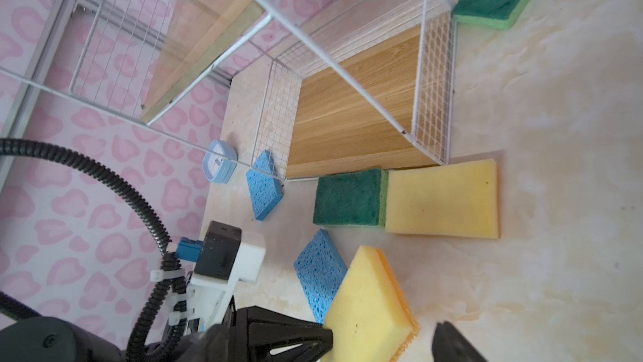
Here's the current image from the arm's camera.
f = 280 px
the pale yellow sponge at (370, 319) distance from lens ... 197 millimetres
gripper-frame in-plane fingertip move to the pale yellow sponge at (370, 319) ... right: 29 millimetres, then down: 83 millimetres
